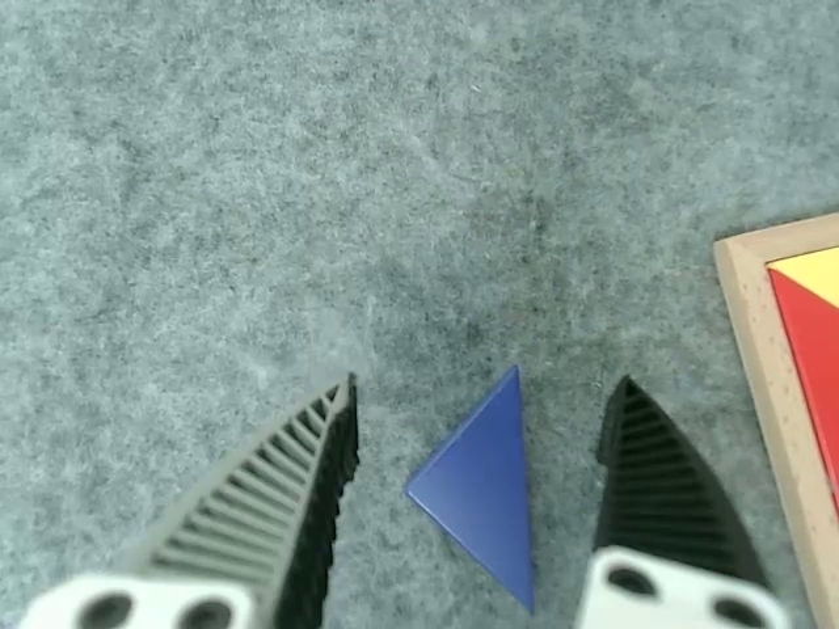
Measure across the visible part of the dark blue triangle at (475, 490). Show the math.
Physical size: about 3.4 cm
Endpoints: (408, 494), (529, 487)
Size in pixels = sqrt((529 - 408)^2 + (494 - 487)^2) = 121 px
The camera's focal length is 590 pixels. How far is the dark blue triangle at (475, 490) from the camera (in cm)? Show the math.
Depth = focal length * physical size / size in pixels = 590 * 3.4 / 121 = 16.6 cm
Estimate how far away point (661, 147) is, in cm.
18.8
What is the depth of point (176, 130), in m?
0.184
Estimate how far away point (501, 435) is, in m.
0.169
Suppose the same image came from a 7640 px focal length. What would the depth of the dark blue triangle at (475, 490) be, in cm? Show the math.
Depth = focal length * physical size / size in pixels = 7640 * 3.4 / 121 = 214.7 cm
